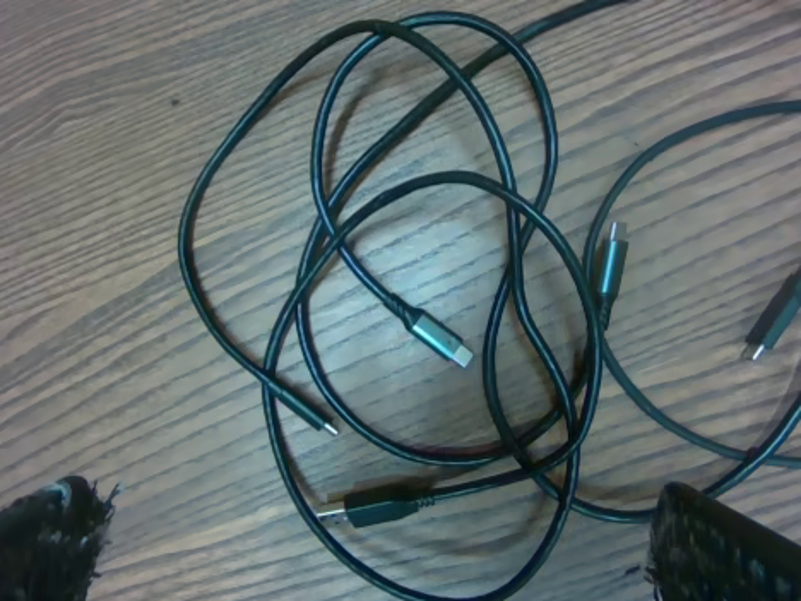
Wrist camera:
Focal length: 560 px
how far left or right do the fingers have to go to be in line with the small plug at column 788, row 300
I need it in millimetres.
right: 158mm
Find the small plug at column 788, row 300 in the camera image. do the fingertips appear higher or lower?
lower
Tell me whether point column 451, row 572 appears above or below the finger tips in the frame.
below
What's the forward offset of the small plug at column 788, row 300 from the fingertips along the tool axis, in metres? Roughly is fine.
0.13m
